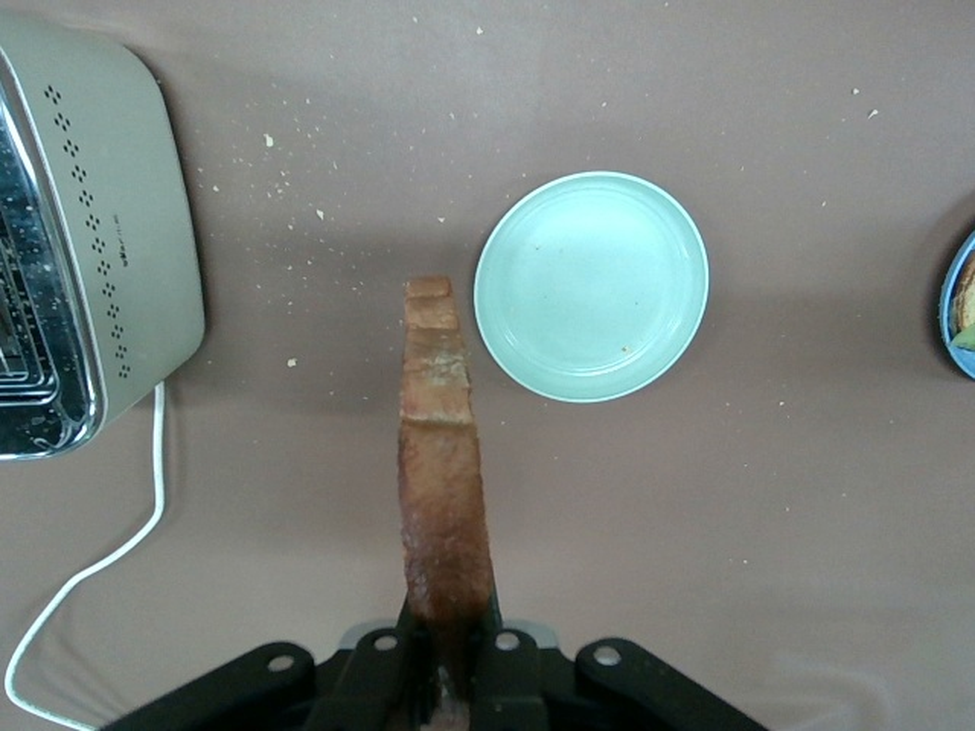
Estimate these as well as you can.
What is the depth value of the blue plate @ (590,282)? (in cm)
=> 50.9 centimeters.
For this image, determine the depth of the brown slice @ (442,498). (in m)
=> 0.113 meters.
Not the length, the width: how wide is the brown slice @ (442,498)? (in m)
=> 0.016 meters.
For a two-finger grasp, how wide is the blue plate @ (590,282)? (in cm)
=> 19.9 centimeters.
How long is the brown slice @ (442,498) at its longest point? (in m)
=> 0.101 meters.
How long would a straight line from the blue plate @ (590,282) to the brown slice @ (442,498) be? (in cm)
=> 41.9 centimeters.
